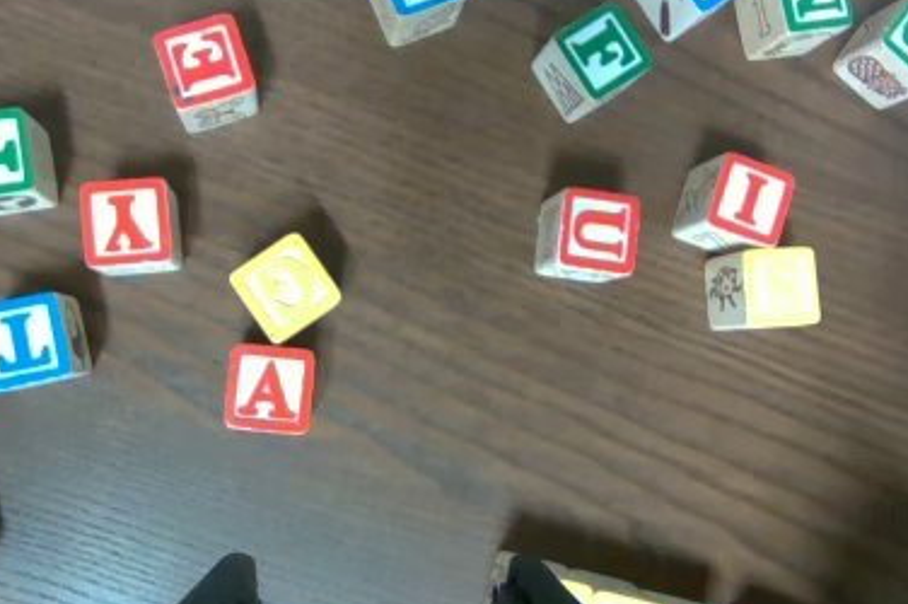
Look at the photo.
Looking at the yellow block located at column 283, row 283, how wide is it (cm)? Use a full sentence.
The yellow block located at column 283, row 283 measures 2.9 centimetres across.

